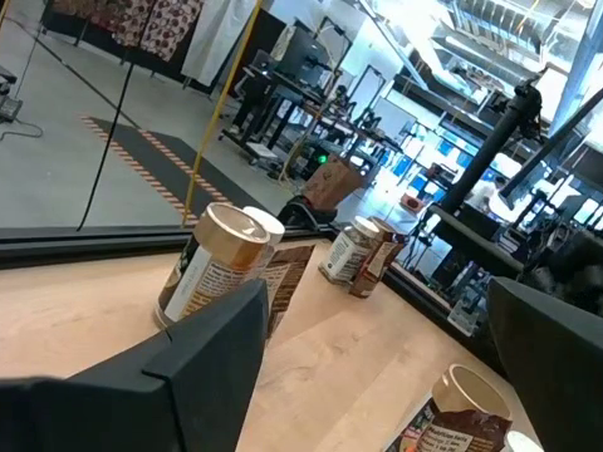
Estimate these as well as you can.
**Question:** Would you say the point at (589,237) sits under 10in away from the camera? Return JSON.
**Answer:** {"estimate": false}

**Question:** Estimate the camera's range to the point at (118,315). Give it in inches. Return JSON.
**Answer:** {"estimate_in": 13.5}

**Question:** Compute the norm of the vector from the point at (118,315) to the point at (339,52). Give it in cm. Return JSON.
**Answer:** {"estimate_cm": 472.5}

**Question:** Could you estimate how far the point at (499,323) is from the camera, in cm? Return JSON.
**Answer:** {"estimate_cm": 9.4}

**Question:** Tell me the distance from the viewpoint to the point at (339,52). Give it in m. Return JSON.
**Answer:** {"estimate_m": 4.569}

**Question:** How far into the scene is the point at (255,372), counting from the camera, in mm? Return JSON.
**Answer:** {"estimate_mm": 100}

